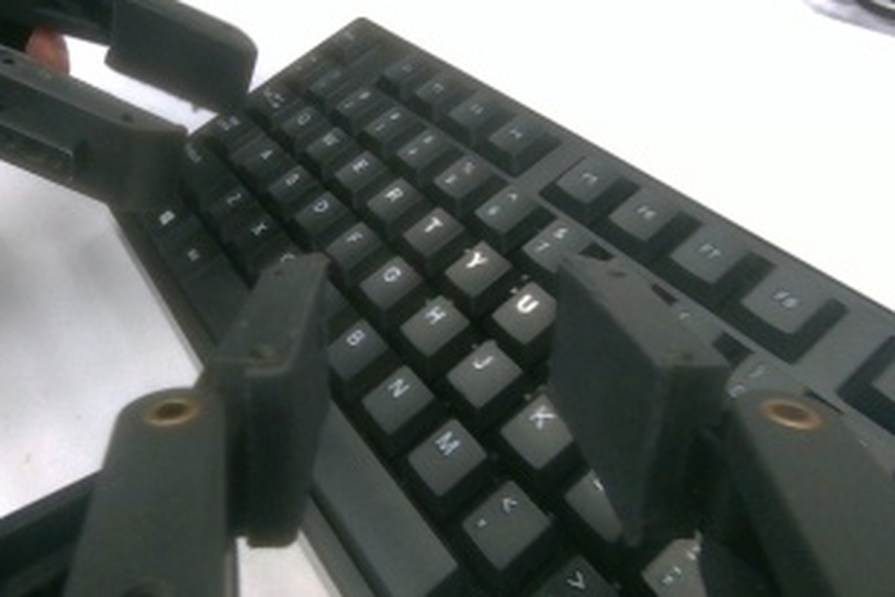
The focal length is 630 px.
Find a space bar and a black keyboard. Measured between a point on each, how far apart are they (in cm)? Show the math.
Space bar: at (409, 566), depth ≈ 12.8 cm
Black keyboard: at (383, 166), depth ≈ 19.9 cm
Offset across the image ≈ 9.2 cm
Depth offset = 19.9 − 12.8 = 7.1 cm
Total distance = √(offset across the image² + depth offset²) = √(9.2² + 7.1²) = 11.6 cm
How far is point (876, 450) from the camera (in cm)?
11.7
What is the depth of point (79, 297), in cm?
23.0
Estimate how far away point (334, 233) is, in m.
0.192
